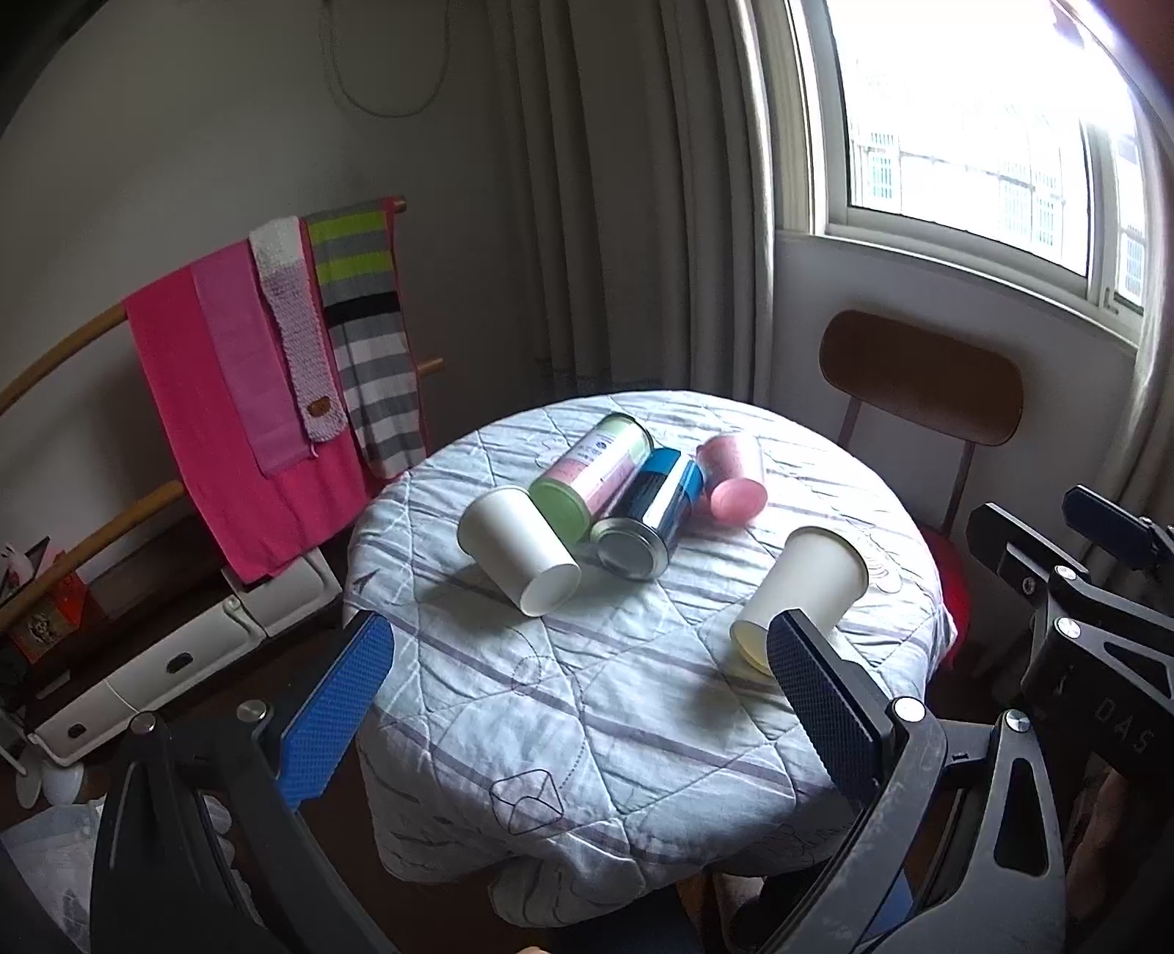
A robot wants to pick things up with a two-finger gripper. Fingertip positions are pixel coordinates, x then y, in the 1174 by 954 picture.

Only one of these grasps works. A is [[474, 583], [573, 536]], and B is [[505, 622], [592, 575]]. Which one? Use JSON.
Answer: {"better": "A", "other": "off_balance"}

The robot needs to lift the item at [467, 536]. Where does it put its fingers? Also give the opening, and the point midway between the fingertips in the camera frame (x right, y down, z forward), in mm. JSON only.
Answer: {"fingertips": [[475, 575], [563, 530]], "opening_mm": 80, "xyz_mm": [-44, 54, 346]}

